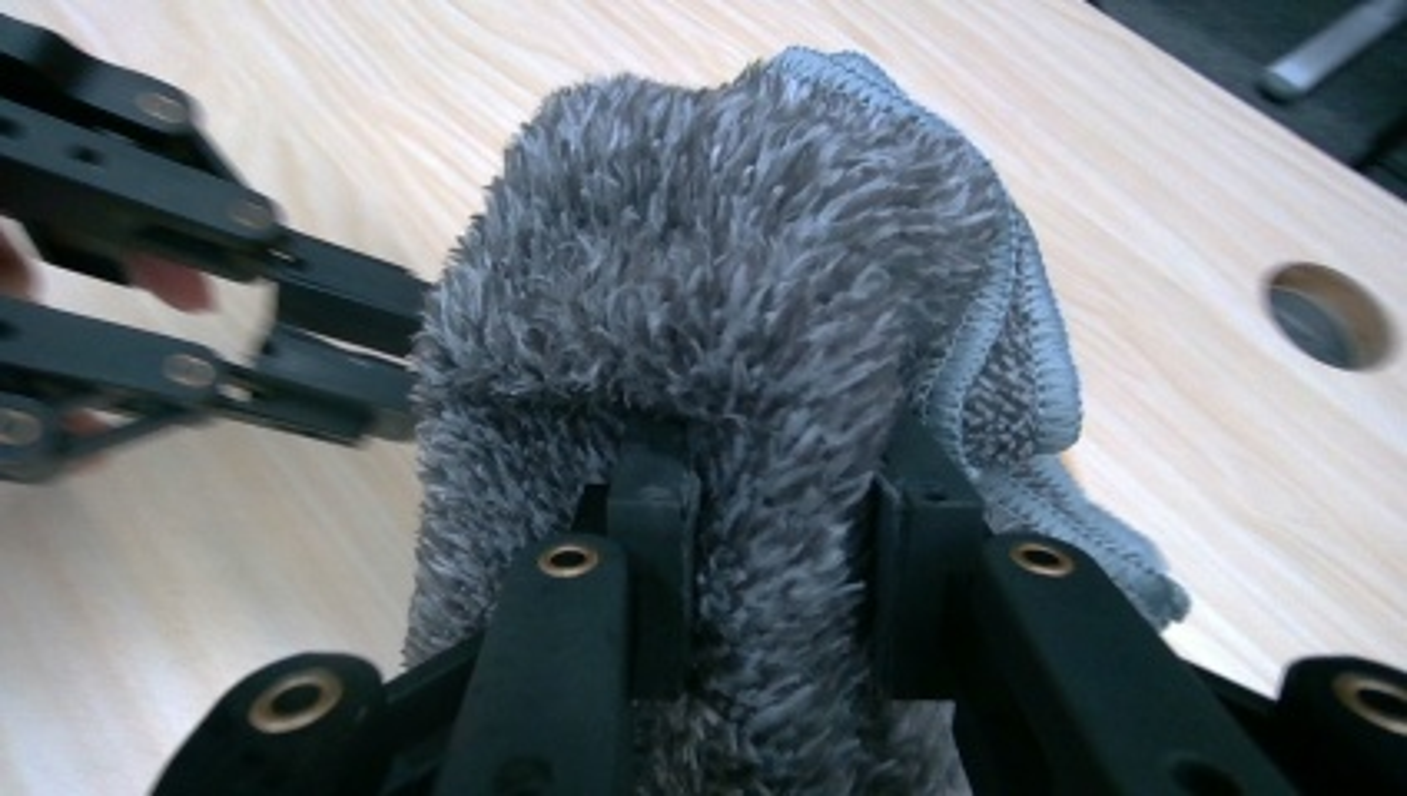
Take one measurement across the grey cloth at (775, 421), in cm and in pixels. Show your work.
Real span ≈ 10.0 cm
Edges: (419, 421), (1080, 421)
Span in the image = 1080 - 419 = 661 px
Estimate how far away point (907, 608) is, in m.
0.076
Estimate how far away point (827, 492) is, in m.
0.080
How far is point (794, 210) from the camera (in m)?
0.081
